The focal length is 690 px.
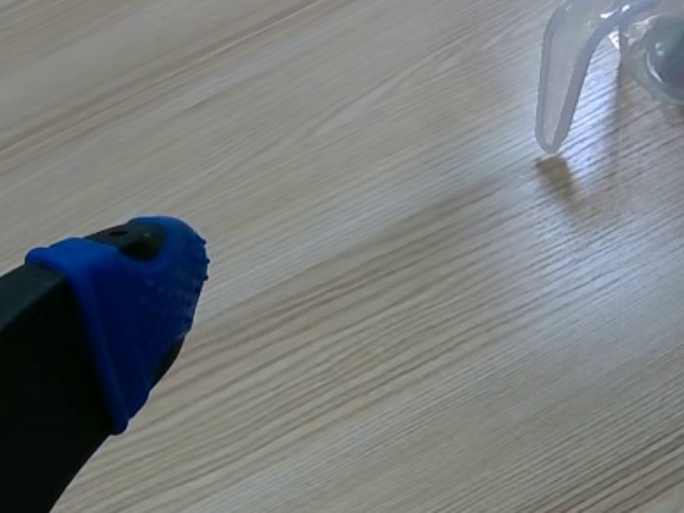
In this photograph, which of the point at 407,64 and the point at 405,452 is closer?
the point at 405,452

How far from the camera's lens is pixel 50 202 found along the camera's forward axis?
1.381 ft

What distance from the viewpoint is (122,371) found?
97mm

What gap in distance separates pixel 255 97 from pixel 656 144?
22.6 cm

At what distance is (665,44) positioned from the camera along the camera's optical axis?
0.985 ft

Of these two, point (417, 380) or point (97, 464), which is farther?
point (97, 464)

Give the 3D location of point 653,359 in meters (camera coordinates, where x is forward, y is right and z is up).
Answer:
(0.281, 0.131, -0.044)

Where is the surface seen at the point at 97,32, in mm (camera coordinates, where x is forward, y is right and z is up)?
(479, -164, 152)

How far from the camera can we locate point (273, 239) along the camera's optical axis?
36.3 centimetres

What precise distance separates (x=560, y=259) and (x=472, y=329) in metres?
0.052

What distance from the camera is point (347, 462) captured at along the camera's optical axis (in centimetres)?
30.2

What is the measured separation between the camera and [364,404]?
31.1 cm

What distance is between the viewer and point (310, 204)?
367mm

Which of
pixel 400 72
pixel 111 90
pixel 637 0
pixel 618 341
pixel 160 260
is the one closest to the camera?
pixel 160 260

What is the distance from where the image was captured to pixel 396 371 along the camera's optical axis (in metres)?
0.313

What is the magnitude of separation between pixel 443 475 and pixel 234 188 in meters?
0.190

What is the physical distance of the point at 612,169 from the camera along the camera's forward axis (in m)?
0.323

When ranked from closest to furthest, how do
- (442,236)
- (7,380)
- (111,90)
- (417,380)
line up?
(7,380) → (417,380) → (442,236) → (111,90)

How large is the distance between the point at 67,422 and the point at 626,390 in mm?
245

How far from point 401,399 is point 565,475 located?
0.075 m

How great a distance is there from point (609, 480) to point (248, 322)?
0.179 metres

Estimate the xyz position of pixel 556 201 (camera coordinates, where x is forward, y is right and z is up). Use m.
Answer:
(0.325, 0.104, 0.027)
